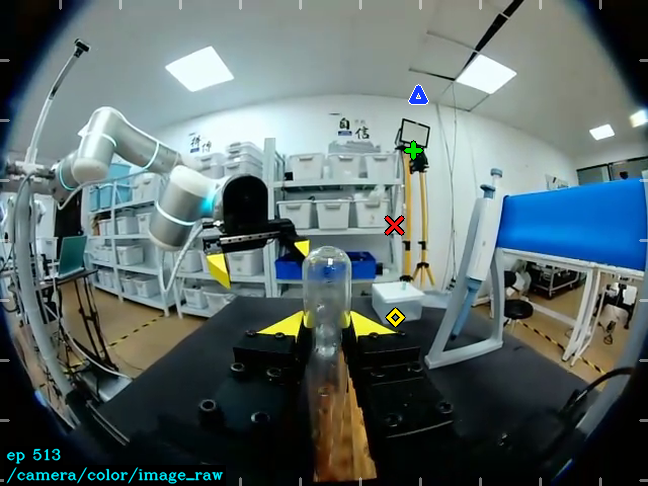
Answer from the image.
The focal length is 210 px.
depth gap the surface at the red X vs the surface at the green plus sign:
0.56 meters
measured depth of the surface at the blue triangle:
2.10 meters
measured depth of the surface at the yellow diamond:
0.46 meters
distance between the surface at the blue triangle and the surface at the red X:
1.75 meters
